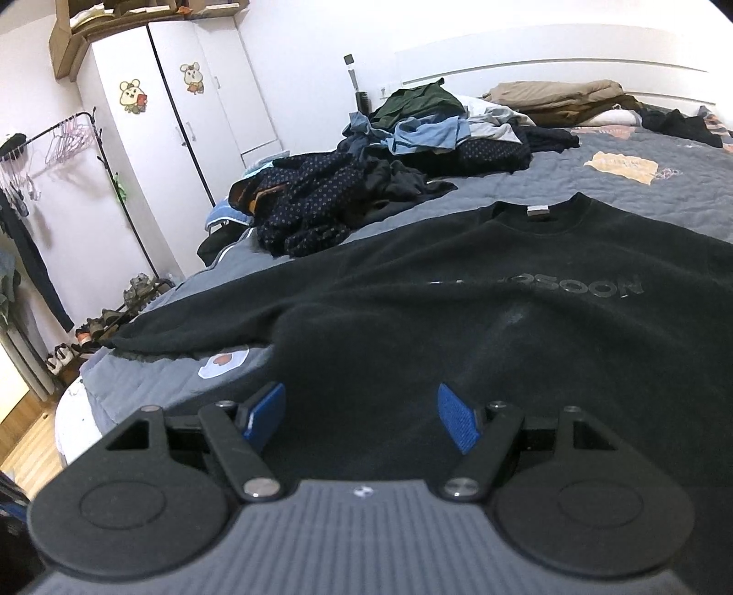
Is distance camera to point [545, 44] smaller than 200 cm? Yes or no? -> yes
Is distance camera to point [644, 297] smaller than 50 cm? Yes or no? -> yes
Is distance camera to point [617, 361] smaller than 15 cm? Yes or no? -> no
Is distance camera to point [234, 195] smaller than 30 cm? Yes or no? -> no
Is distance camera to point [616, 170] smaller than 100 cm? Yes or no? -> yes
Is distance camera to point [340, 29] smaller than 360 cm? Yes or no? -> yes
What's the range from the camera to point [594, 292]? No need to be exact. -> 28 cm
